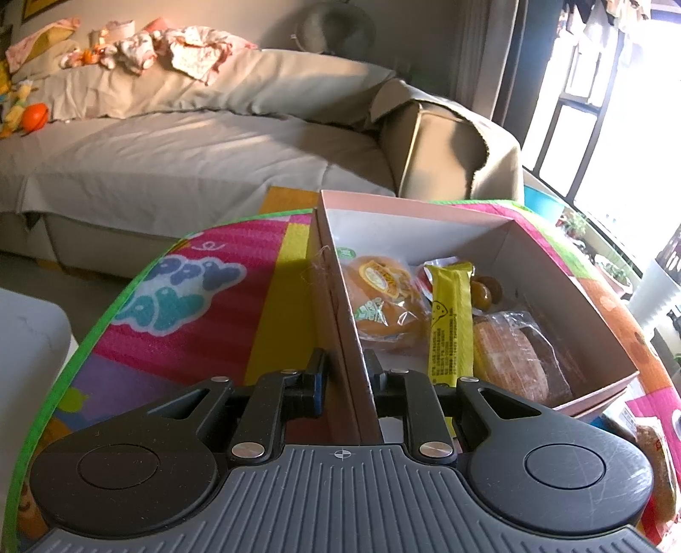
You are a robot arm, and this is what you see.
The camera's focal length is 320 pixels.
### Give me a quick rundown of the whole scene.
A black gripper is at an open box of packaged food on a table with a colorful cloth. Behind it is a covered sofa with clothes and toys on it, and bright daylight comes in through a window on the right.

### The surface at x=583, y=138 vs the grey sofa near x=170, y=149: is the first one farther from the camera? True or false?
true

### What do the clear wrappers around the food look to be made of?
Thin clear plastic

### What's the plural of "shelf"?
Shelves

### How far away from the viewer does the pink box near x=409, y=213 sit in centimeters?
26

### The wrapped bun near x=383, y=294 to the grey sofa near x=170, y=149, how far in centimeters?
73

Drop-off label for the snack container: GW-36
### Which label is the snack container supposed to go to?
The snack container goes to GW-36.

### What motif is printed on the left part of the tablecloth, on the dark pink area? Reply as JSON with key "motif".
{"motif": "clouds"}

